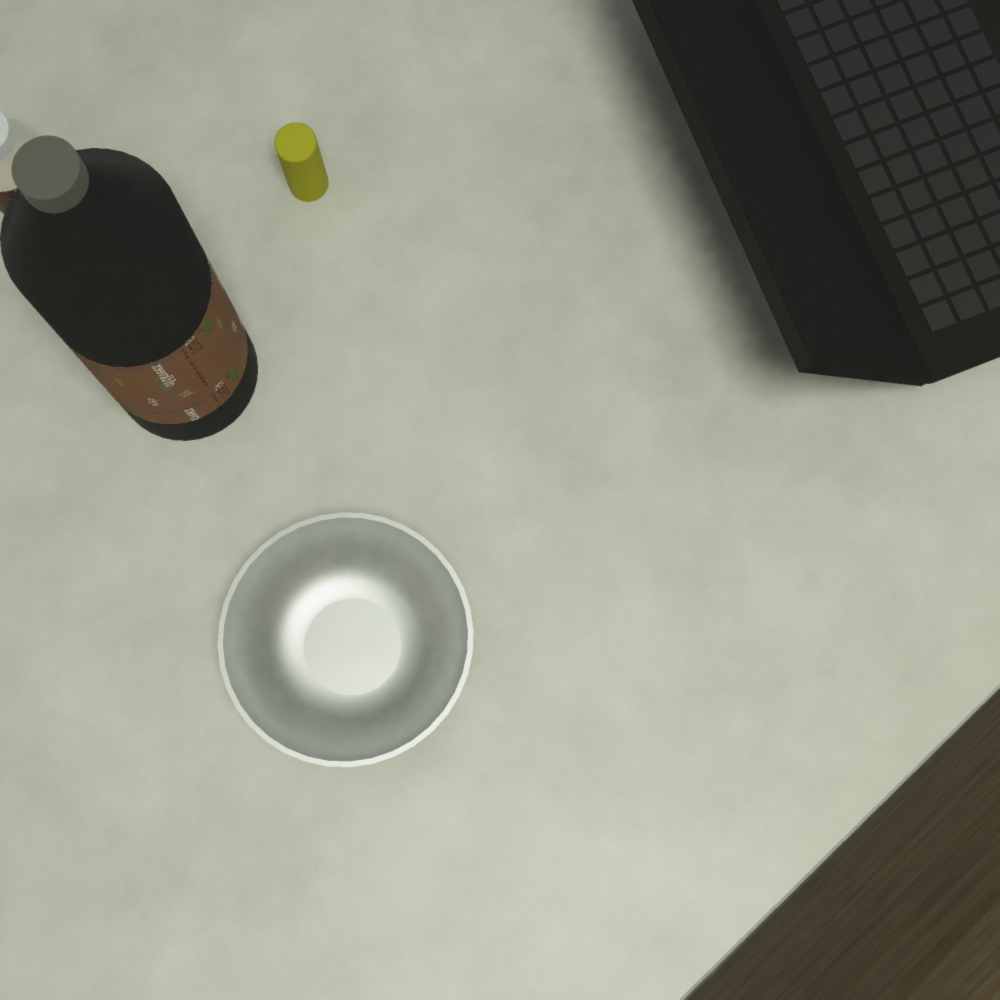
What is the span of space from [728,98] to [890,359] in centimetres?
17.4

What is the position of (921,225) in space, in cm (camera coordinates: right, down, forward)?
(25.8, -16.8, 104.5)

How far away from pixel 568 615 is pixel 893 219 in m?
0.32

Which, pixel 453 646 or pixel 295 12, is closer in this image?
pixel 453 646

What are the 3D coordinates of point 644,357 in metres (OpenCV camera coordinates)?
(0.089, -0.087, 1.044)

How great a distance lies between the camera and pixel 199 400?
3.189 ft

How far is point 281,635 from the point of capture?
1.01 meters

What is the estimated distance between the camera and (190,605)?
1017mm

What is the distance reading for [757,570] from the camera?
39.95 inches

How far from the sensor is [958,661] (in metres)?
1.00

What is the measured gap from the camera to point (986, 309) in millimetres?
1034

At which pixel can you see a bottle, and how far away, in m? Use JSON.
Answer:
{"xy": [127, 286], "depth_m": 0.803}

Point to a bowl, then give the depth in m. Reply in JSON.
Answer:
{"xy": [345, 639], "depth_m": 1.007}

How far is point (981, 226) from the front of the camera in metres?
1.05

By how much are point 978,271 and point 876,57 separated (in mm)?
152

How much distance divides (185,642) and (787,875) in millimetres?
377

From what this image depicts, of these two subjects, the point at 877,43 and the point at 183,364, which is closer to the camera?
the point at 183,364

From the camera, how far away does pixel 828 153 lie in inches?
41.64
